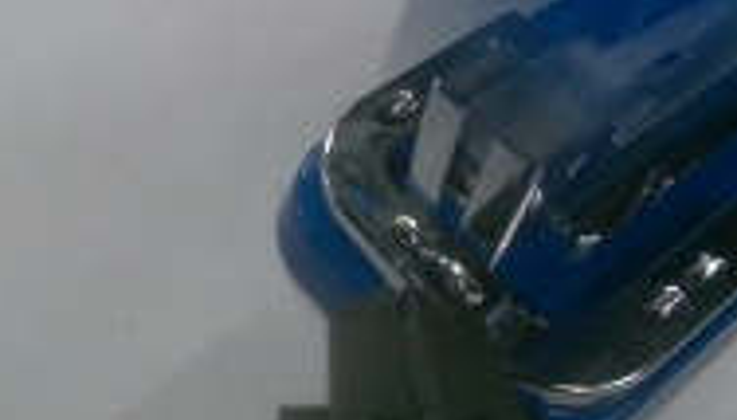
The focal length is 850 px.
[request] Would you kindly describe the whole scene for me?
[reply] A blue object with a shiny, rounded metal plate extends in from the right over a plain, pale grey surface. A dark, angular part, probably the gripper's finger, reaches up from the bottom edge. The image is rather blurry, and the left side is mostly empty.
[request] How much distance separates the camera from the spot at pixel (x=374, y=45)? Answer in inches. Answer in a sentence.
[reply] The spot at pixel (x=374, y=45) has a depth from the camera of 6.0in.
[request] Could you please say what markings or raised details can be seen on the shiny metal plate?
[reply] It has several small, shiny bumps or indentations along it.
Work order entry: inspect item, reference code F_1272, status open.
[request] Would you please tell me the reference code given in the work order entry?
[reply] F_1272
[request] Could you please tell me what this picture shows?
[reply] It shows a close-up of a blue object with shiny metal parts on a pale surface, with a dark gripper-like part at the bottom edge.
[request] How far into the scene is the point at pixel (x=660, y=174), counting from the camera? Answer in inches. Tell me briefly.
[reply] The camera depth at the point at pixel (x=660, y=174) is 4.2in.
